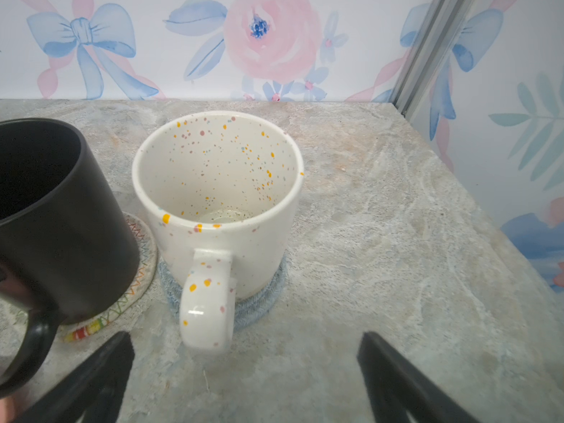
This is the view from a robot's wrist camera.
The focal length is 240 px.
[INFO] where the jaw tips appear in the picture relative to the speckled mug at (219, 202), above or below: below
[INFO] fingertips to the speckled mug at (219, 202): left 27 millimetres, up 1 millimetre and forward 122 millimetres
